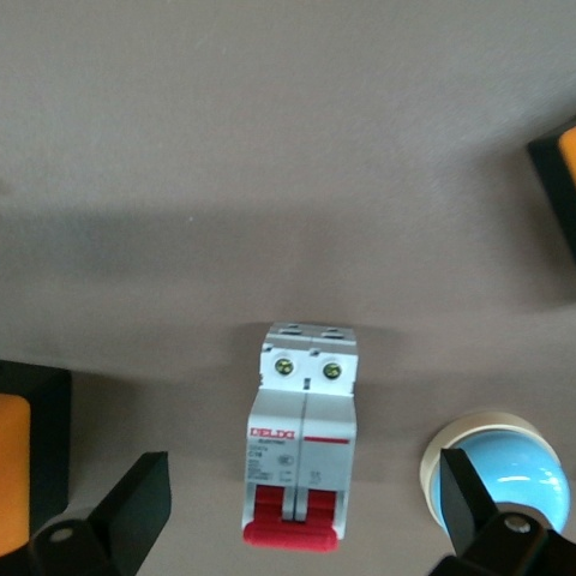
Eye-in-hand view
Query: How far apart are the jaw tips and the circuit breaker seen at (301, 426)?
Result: Around 0.018 m to the circuit breaker seen at (301, 426).
